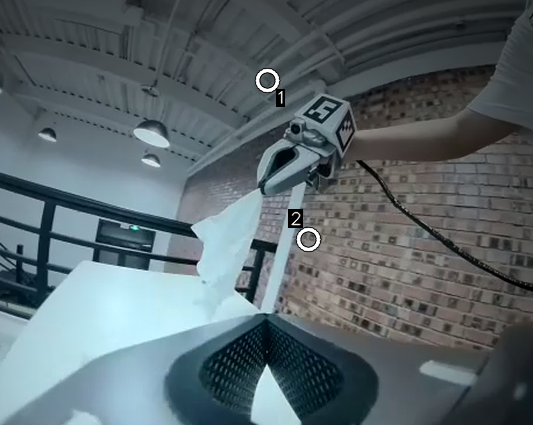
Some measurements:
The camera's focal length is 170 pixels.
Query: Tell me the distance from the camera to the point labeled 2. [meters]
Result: around 1.29m
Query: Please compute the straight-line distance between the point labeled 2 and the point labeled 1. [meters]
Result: around 1.91m
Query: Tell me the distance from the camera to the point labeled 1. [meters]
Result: around 1.88m
